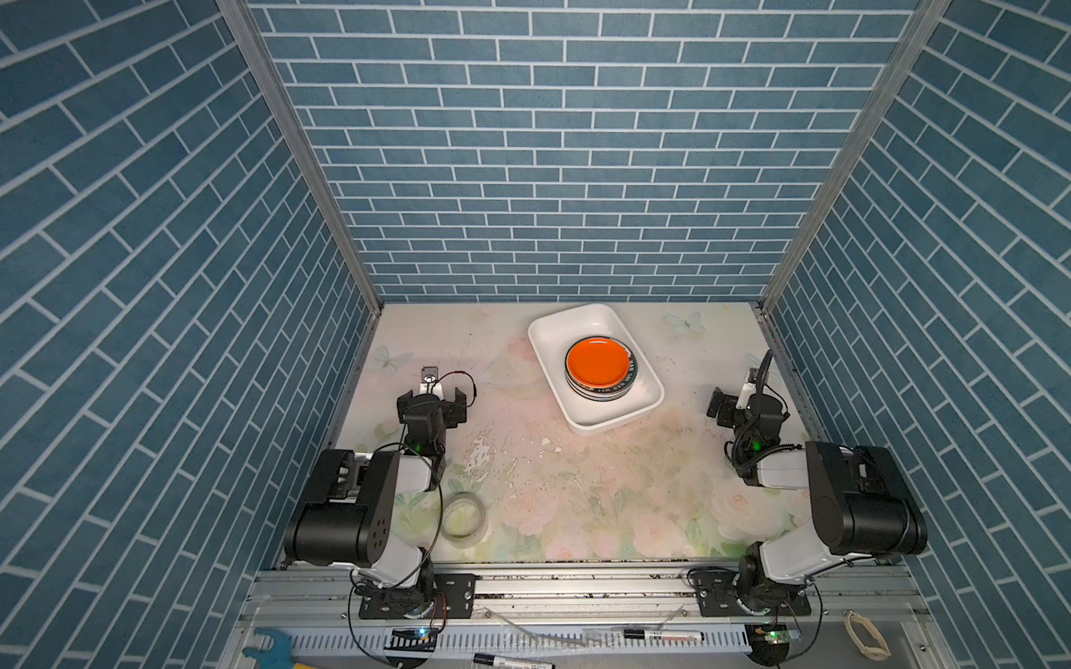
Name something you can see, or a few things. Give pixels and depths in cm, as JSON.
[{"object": "front aluminium base rail", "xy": [597, 616], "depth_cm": 74.1}]
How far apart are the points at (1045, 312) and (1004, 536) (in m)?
0.332
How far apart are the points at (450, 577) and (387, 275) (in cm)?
83.6
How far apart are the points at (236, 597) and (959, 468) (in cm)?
125.0
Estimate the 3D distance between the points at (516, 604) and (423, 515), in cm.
25.6
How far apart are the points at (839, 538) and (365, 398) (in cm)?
100.5
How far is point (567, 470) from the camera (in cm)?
91.3
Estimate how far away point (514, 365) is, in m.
1.110
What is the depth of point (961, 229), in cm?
67.3
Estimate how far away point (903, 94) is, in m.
0.803
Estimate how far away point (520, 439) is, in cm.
95.7
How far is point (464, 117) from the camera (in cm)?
87.4
